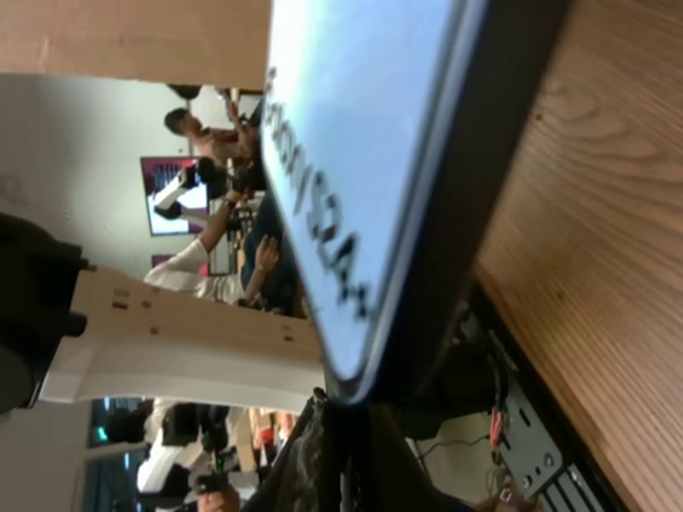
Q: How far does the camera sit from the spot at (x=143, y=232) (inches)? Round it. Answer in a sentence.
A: The distance between the lens and the spot at (x=143, y=232) is 143 inches.
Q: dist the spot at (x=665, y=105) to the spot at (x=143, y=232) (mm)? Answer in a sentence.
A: As the crow flies, the spot at (x=665, y=105) to the spot at (x=143, y=232) is 3774 millimeters.
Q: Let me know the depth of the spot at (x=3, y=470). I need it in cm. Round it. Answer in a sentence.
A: From the lens, the spot at (x=3, y=470) is about 352 centimeters away.
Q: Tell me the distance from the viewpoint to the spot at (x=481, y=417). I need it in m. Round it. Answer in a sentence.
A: The distance between the lens and the spot at (x=481, y=417) is 0.41 meters.
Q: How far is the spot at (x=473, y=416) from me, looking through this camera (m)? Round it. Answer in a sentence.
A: From the lens, the spot at (x=473, y=416) is about 0.41 meters away.
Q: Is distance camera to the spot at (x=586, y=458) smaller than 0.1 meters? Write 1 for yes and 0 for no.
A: 0
